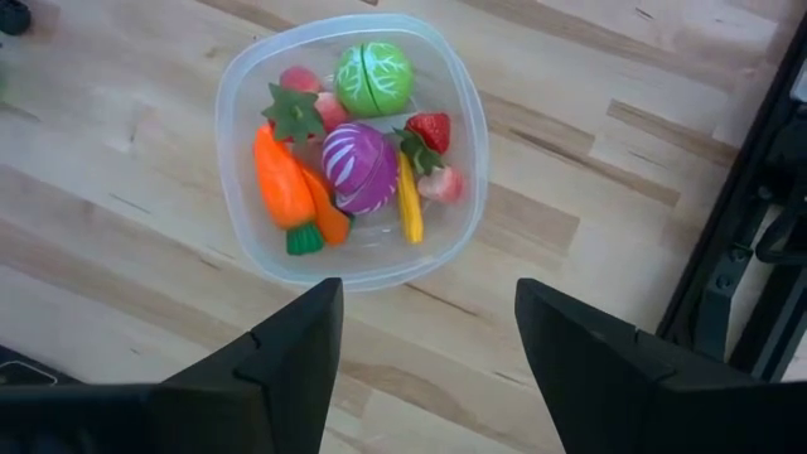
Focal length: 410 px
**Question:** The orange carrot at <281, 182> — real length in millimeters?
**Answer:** about 89 mm

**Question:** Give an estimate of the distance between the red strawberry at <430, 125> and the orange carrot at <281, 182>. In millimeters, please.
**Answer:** about 104 mm

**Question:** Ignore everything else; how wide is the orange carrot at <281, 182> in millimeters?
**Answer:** about 30 mm

